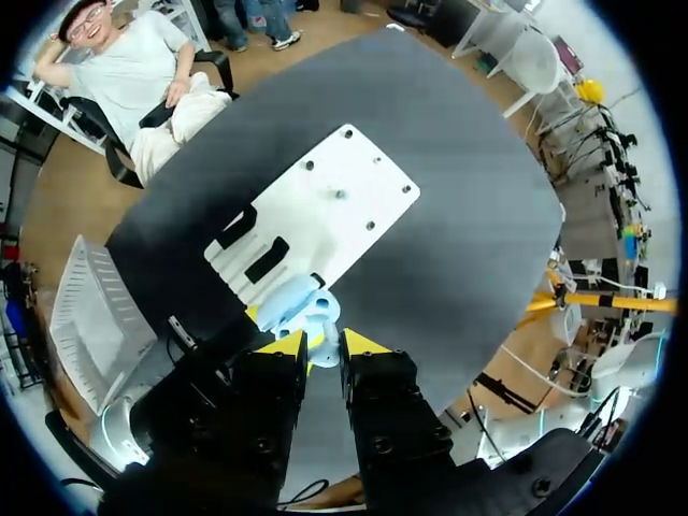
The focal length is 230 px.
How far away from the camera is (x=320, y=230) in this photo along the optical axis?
1.004 ft

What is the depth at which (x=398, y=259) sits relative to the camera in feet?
1.04

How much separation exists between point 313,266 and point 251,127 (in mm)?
248

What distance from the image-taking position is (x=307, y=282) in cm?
14.5

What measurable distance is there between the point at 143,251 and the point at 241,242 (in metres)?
0.20

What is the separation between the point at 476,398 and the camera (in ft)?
3.35

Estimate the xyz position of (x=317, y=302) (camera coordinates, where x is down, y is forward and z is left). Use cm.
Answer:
(3.4, 14.8, 0.9)

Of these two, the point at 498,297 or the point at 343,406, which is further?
the point at 498,297

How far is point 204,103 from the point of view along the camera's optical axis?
17.68 inches

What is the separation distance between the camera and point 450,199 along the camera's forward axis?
33.1 centimetres

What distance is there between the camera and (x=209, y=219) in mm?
303

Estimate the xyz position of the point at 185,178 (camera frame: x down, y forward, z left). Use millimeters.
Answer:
(-118, 304, 239)

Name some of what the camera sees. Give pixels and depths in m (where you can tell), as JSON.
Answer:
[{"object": "earbud case", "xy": [292, 306], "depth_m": 0.143}, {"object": "grey box", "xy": [91, 324]}, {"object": "white board", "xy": [334, 205], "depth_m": 0.310}, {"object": "black stands", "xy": [266, 259], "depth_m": 0.276}]

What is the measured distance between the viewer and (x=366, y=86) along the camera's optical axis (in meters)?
0.34

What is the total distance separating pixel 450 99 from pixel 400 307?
0.43 meters

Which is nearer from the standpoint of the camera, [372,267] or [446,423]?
[372,267]

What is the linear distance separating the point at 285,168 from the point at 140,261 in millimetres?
297

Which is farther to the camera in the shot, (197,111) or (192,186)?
(197,111)
